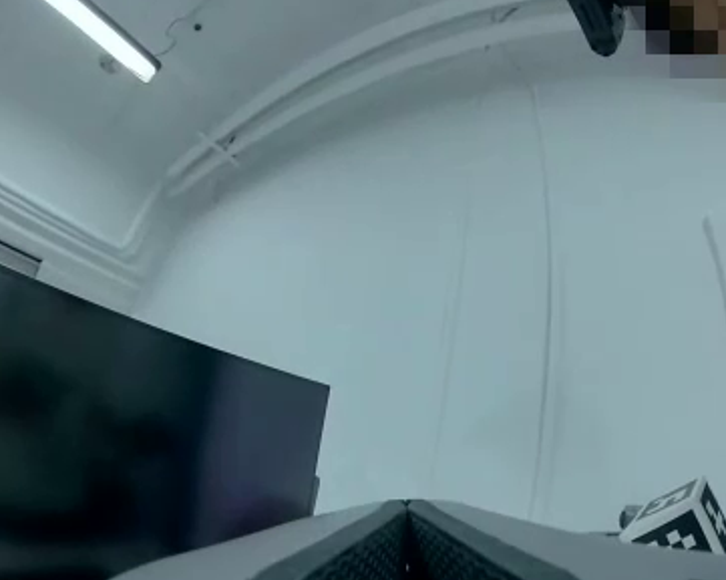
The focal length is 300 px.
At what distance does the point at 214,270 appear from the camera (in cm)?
212.0

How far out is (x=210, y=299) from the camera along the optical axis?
196.9 cm

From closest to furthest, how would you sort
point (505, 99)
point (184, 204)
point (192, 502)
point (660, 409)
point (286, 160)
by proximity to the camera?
point (192, 502), point (660, 409), point (505, 99), point (286, 160), point (184, 204)

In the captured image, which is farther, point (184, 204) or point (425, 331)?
point (184, 204)

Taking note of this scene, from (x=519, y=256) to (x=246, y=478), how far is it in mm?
927

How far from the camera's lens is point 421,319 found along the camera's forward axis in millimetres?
989

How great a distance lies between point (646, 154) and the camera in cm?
79.0

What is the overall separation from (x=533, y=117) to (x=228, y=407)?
1.498m

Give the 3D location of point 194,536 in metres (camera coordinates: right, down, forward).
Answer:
(-0.246, 0.319, 0.308)

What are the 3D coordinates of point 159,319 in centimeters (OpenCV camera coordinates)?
(-178.0, 19.1, 246.9)

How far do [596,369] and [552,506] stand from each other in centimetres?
36.9

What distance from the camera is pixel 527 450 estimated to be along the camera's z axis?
621 millimetres

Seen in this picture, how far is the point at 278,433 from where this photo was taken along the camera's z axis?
0.467m

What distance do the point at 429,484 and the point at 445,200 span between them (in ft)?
3.363

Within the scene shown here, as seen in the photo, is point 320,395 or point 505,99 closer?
point 320,395

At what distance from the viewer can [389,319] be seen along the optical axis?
3.493ft

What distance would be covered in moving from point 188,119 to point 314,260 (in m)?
2.171

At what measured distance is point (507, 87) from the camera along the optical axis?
4.398 feet

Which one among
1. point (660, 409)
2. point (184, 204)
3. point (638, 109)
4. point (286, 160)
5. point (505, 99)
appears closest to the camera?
point (660, 409)

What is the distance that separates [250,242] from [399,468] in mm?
1657

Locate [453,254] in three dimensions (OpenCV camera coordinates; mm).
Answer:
(310, -129, 1037)

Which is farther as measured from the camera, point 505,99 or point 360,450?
point 505,99

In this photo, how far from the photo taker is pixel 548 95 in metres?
1.172
